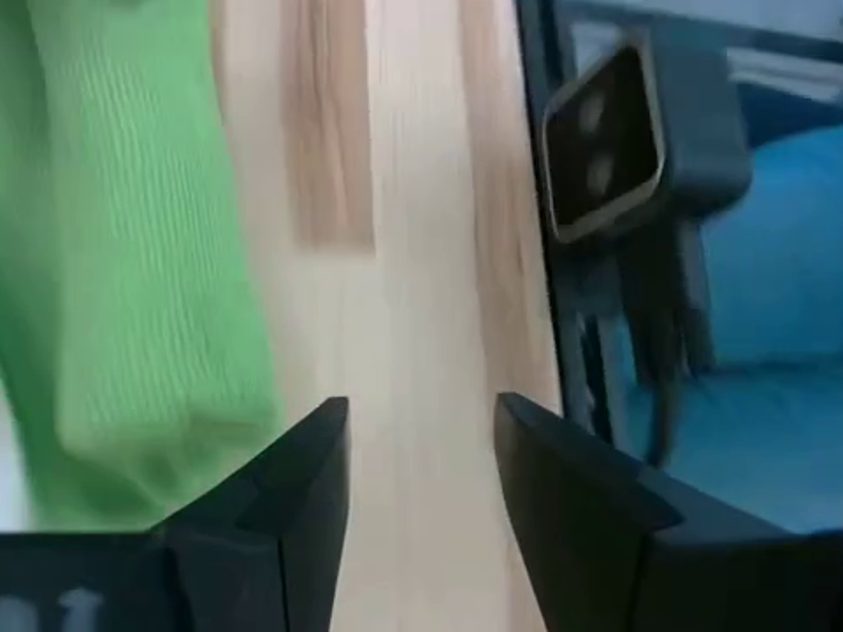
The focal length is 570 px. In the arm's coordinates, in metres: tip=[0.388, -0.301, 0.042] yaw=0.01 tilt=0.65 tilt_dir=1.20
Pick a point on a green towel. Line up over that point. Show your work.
Green towel: at (36, 183)
Spot straight below the gripper: (354, 435)
Gap right in the picture: about -0.084 m
Gap up in the picture: about 0.061 m
Picture right, in the arm's axes = (cos(yaw), sin(yaw)) = (cos(0.01), sin(0.01)) = (1.000, 0.010)
Picture up, in the arm's axes = (-sin(yaw), cos(yaw)) = (-0.010, 1.000)
Move = gap right * picture right + gap up * picture up = -0.084 * (1.000, 0.010) + 0.061 * (-0.010, 1.000) = (-0.085, 0.060) m
Target = tip + move = (0.388, -0.301) + (-0.085, 0.060) = (0.303, -0.241) m
Length of the move = sqrt((-0.085)^2 + 0.060^2) = 0.104 m
Lined up before the move (within 0.02 m)? 0.104 >= 0.02, so no
